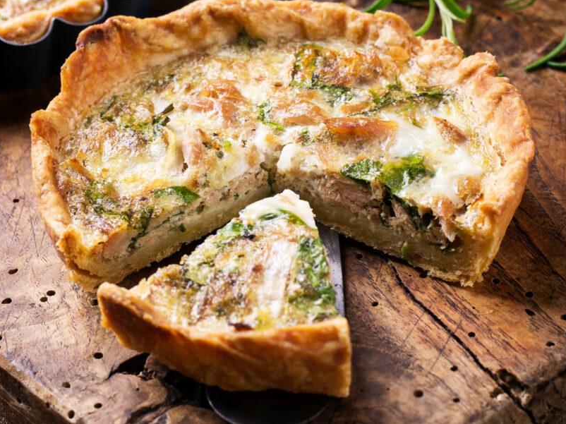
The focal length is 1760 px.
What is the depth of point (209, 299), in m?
0.367
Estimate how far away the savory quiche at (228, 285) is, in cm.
37.8
